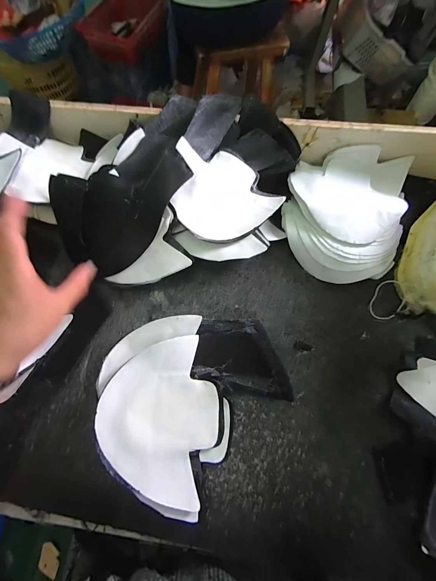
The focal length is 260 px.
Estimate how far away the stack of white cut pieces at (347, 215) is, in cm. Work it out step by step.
Opposite edges: (346, 146), (346, 284)
Real size ≈ 21.0 cm
Size in pixels = 284 - 146 = 138 px
Distance = focal length · real size / size in pixels = 260 · 21.0 / 138 = 39.6 cm
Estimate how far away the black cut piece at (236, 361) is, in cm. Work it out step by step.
Opposite edges: (190, 375), (288, 375)
Real size ≈ 12.6 cm
Size in pixels = 288 - 190 = 98 px
Distance = focal length · real size / size in pixels = 260 · 12.6 / 98 = 33.4 cm
